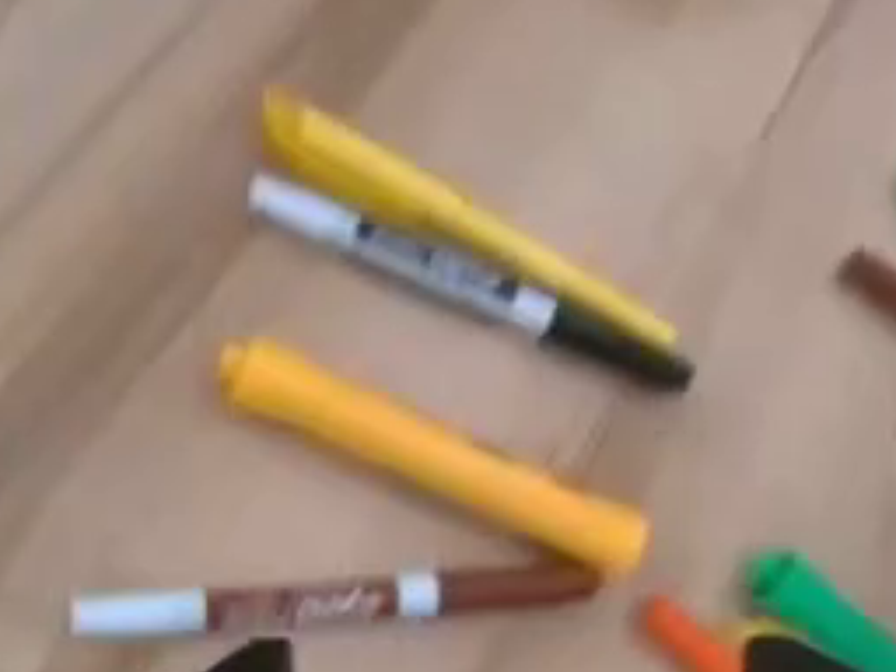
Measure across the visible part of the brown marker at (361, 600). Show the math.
True size: about 13.6 cm
Endpoints: (71, 621), (598, 583)
Size in the image = sqrt((598 - 71)^2 + (621 - 583)^2) = 528 px
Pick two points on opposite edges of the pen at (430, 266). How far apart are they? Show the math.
True size: about 13.6 cm
Endpoints: (254, 186), (687, 383)
Size in the image = sqrt((687 - 254)^2 + (383 - 186)^2) = 476 px
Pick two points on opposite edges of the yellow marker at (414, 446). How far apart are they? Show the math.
True size: about 12.2 cm
Endpoints: (220, 358), (641, 549)
Size in the image = sqrt((641 - 220)^2 + (549 - 358)^2) = 462 px
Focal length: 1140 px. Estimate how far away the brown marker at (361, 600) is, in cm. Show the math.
Distance from the camera = focal length * true size / size in the image = 1140 * 13.6 / 528 = 29.4 cm
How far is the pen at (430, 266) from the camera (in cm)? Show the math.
Distance from the camera = focal length * true size / size in the image = 1140 * 13.6 / 476 = 32.6 cm
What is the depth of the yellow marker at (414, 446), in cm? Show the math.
Distance from the camera = focal length * true size / size in the image = 1140 * 12.2 / 462 = 30.1 cm
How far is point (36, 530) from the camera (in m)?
0.270
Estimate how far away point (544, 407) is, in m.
0.324
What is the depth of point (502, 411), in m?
0.319
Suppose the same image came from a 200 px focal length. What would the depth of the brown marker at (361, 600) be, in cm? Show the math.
Distance from the camera = focal length * true size / size in the image = 200 * 13.6 / 528 = 5.2 cm
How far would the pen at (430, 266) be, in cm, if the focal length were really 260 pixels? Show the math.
Distance from the camera = focal length * true size / size in the image = 260 * 13.6 / 476 = 7.4 cm
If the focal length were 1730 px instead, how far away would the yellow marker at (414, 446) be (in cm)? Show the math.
Distance from the camera = focal length * true size / size in the image = 1730 * 12.2 / 462 = 45.7 cm
